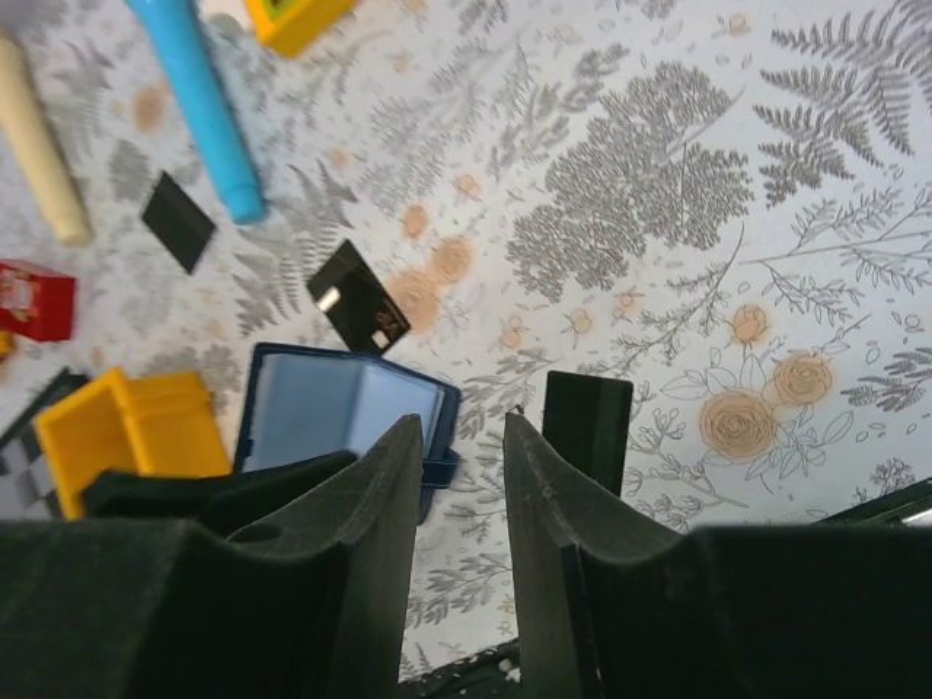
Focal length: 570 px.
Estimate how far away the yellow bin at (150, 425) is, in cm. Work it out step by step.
Real size ≈ 13.4 cm
Edges: (46, 457), (210, 410)
Size in the image = √((210 − 46)² + (457 − 410)²) = 171 px
Depth = focal length × real size / size in the image = 570 × 13.4 / 171 = 44.7 cm
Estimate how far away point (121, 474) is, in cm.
24.6
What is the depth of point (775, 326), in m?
0.306
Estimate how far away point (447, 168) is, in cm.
38.0
